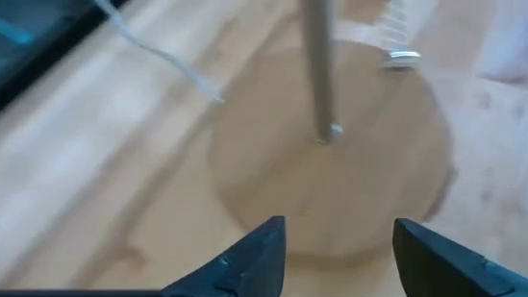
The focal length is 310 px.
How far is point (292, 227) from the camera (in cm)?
19.4
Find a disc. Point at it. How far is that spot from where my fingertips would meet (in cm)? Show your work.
Where the fingertips would meet: at (330, 230), depth ≈ 11.0 cm
Disc: at (344, 185), depth ≈ 20.2 cm
Ahead = object depth − fingertip depth = 20.2 − 11.0 = 9.2 cm
Right of the fingertips ≈ 1.8 cm
Down from the fingertips ≈ -1.2 cm
Total distance = √(ahead² + right² + down²) = √(9.2² + 1.8² + (-1.2)²) = 9.5 cm
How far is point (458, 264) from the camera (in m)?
0.068
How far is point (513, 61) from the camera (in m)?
0.229
